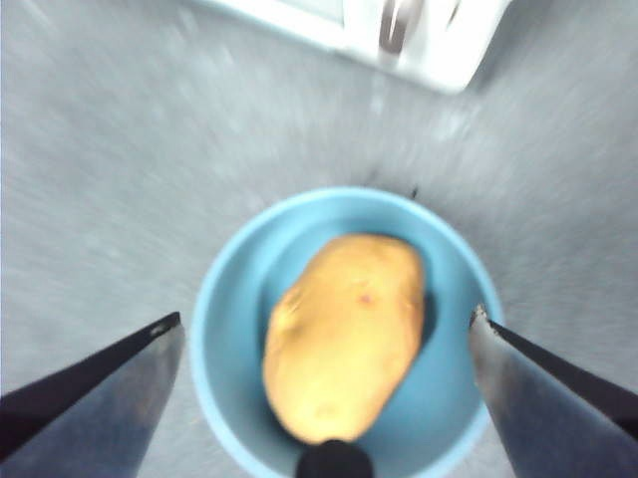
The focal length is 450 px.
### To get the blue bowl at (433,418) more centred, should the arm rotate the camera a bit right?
yes

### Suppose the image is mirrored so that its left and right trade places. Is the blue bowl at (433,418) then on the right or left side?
left

